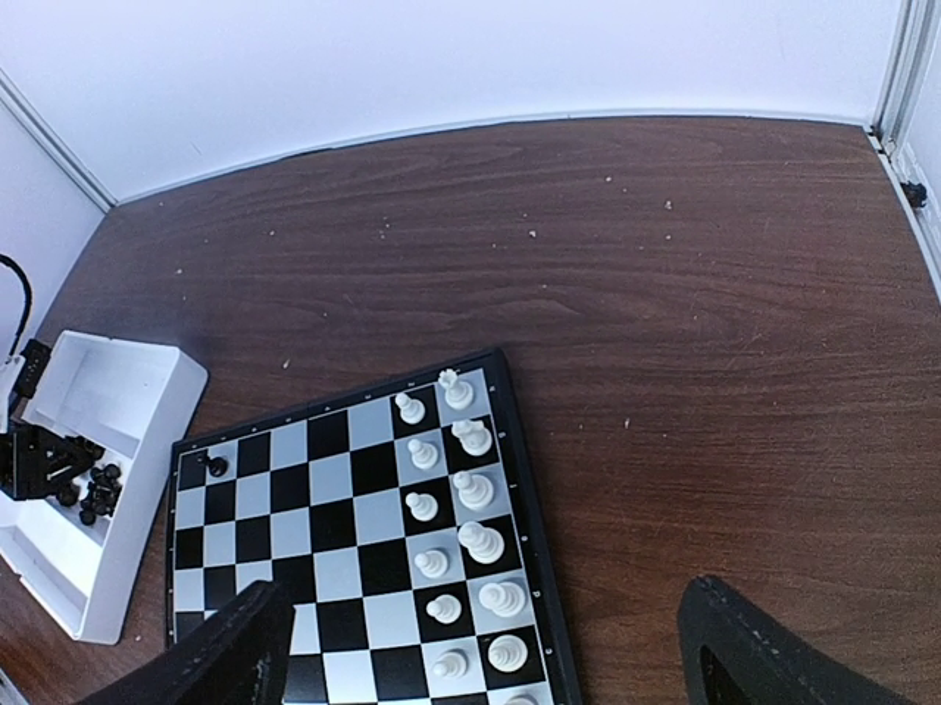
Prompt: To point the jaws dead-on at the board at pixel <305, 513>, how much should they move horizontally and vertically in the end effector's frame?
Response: Go 11.3 cm left and 12.8 cm down.

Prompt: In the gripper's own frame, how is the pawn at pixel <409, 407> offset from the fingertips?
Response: It's 4.5 cm left, 7.1 cm down and 20.6 cm forward in the gripper's frame.

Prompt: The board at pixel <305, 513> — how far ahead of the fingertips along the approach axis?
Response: Approximately 16.6 cm.

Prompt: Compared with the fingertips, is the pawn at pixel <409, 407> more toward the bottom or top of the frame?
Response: The pawn at pixel <409, 407> is closer to the top edge than the fingertips.

